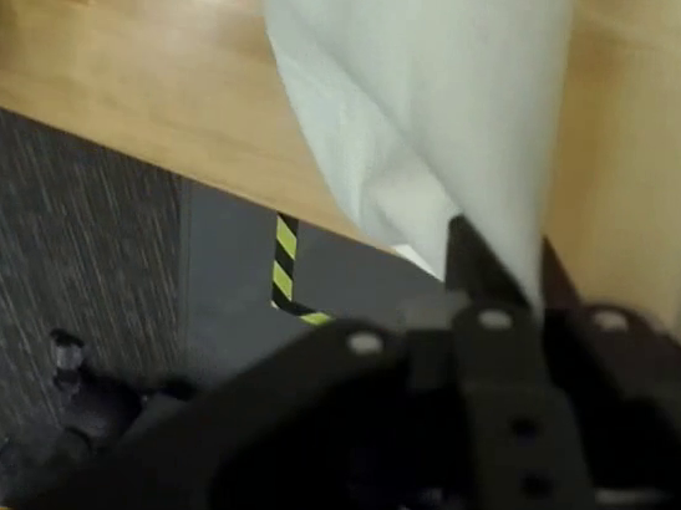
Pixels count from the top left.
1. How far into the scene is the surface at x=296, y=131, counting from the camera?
473 mm
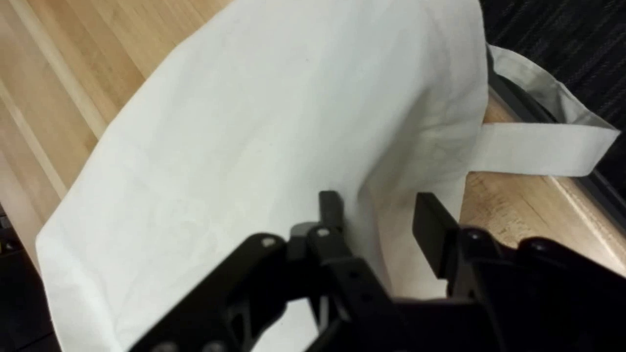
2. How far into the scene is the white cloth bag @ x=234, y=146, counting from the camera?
236 mm
